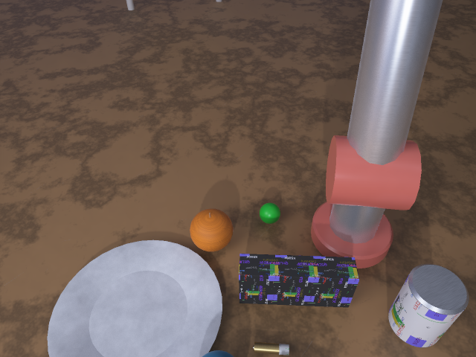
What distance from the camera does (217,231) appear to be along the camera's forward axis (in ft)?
2.018

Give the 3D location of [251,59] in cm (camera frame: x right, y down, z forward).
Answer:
(4.3, -38.8, 120.0)

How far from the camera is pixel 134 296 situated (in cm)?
59.5

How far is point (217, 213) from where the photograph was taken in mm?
633

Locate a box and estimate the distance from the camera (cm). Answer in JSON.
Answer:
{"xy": [297, 280], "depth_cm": 52.9}

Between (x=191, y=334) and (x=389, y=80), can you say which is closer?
(x=389, y=80)

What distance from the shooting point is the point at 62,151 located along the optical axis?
34.46 inches

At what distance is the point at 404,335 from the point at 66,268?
0.555 metres

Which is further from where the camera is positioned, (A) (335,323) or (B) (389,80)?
(A) (335,323)

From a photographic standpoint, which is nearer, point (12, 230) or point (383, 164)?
point (383, 164)

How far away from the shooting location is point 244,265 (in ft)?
1.770

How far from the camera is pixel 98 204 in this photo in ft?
2.452

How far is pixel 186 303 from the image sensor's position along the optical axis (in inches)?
22.97

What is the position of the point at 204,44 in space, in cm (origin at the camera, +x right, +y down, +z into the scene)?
(-11.6, -47.0, 129.0)

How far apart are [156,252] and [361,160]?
1.234 feet

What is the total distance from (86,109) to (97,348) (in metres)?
0.674

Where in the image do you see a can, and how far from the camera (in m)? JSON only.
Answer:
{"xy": [428, 305], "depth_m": 0.464}

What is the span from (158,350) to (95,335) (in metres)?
0.100

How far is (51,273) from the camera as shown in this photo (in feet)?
2.079
